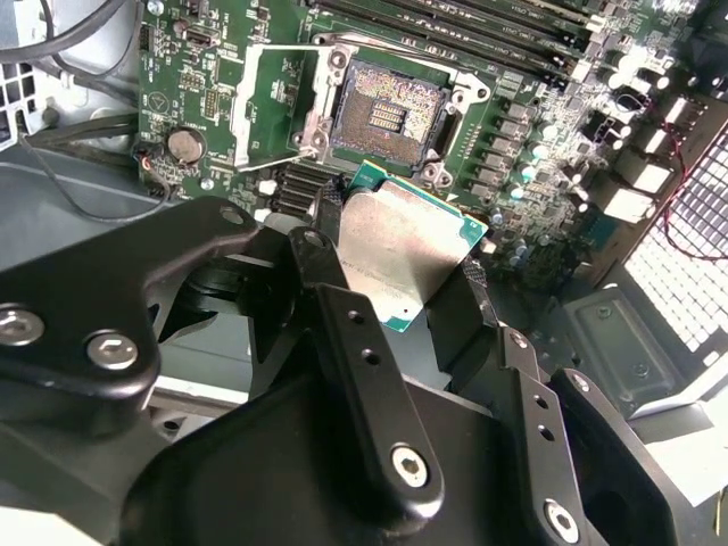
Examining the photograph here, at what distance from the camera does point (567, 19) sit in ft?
0.750

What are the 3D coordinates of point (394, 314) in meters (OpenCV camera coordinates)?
(0.010, 0.015, 0.150)

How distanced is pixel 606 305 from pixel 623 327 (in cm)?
1.9

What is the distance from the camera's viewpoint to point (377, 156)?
0.278 metres

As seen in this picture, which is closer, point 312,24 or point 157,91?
point 312,24

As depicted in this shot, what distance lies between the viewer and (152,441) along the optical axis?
0.208 ft

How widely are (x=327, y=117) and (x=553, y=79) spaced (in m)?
0.127

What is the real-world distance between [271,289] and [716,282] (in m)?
0.217

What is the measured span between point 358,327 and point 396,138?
20.7 cm

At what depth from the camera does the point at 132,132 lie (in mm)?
286

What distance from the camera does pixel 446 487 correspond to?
7.0 centimetres

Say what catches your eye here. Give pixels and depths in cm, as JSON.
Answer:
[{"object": "cpu", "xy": [400, 239], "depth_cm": 14.4}, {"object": "green circuit board", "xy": [217, 68], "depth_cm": 25.2}]

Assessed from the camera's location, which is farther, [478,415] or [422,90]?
[422,90]

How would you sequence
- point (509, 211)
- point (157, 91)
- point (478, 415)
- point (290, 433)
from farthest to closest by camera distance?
point (509, 211), point (157, 91), point (478, 415), point (290, 433)

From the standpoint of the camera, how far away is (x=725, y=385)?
0.200 m

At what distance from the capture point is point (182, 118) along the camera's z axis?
0.883ft

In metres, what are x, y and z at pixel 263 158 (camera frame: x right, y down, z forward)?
(-0.062, -0.070, 0.282)

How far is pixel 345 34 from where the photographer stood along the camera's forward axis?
23.8 centimetres
